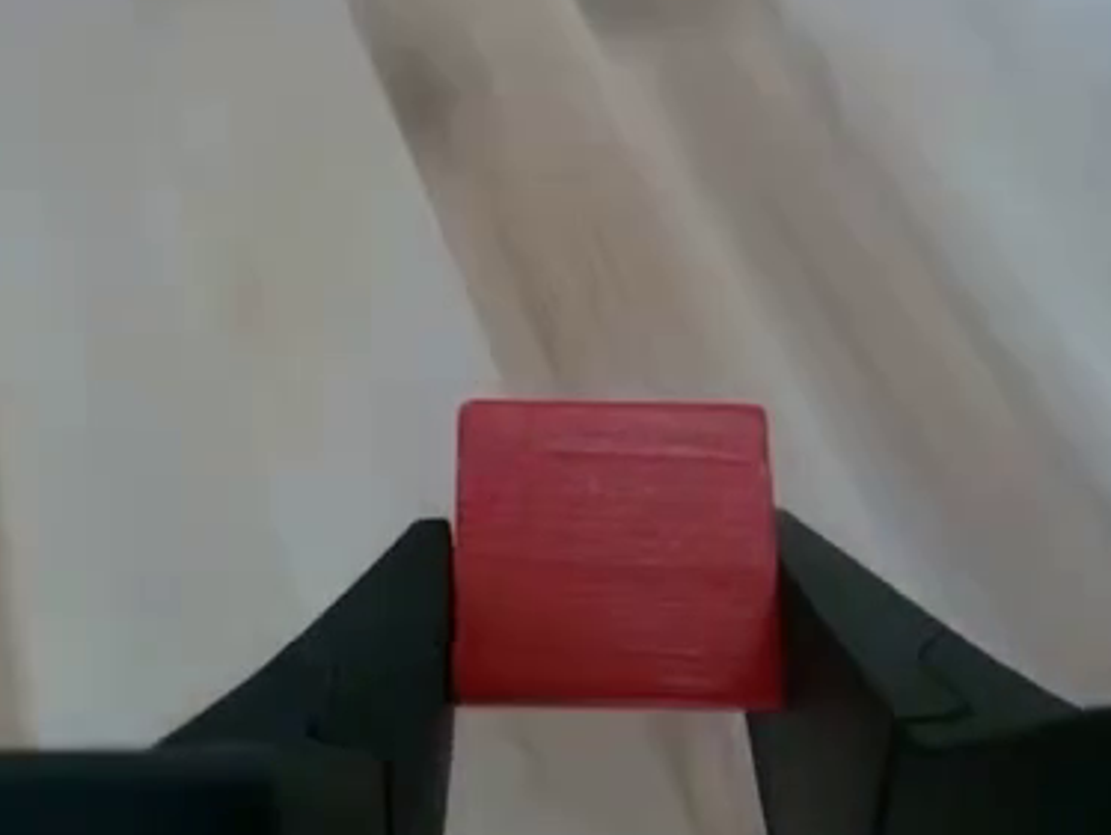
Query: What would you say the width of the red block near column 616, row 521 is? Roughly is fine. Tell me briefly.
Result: About 0.03 meters.
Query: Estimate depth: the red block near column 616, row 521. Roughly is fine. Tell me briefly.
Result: Estimated at 0.09 meters.
